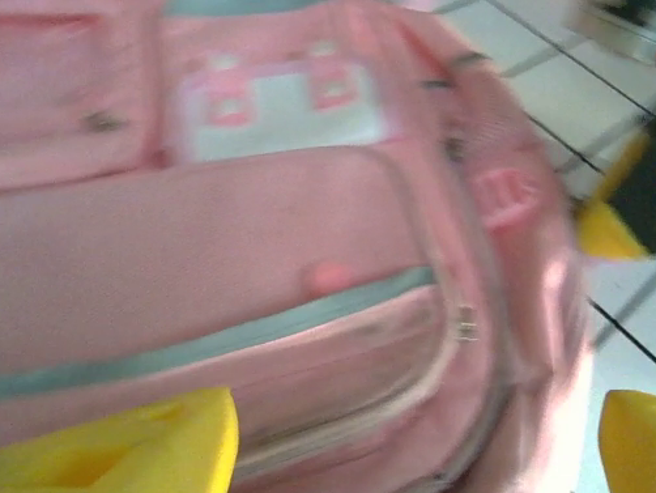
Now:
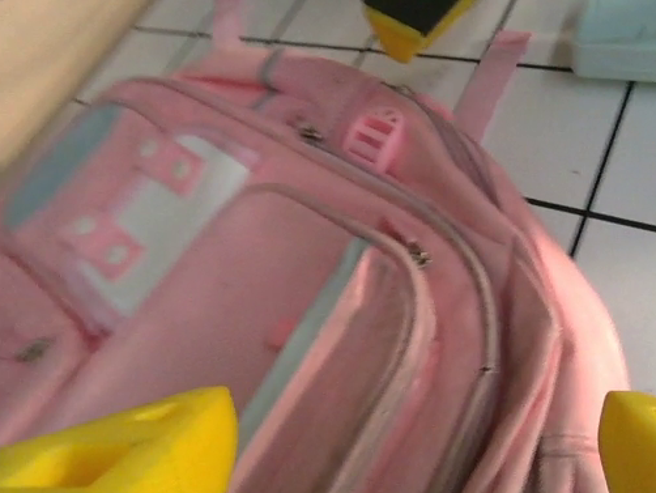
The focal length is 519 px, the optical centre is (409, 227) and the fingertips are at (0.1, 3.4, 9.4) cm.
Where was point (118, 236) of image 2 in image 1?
[242, 94]
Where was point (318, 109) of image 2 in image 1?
[473, 127]
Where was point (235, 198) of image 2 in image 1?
[356, 148]
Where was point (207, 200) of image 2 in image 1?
[333, 131]
